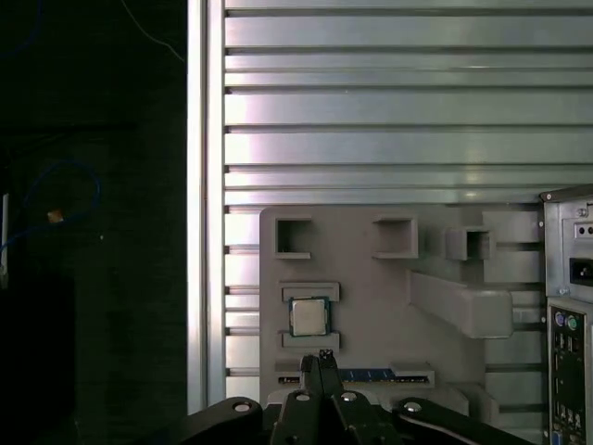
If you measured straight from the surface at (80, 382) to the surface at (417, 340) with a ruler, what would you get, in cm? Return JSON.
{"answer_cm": 121.8}
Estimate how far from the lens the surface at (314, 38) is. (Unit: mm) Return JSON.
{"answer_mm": 364}
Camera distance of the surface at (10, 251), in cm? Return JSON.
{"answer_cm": 117.5}
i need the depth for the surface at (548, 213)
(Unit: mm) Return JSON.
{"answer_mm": 352}
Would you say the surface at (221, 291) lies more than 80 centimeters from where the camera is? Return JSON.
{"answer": false}
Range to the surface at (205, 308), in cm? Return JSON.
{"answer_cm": 36.1}
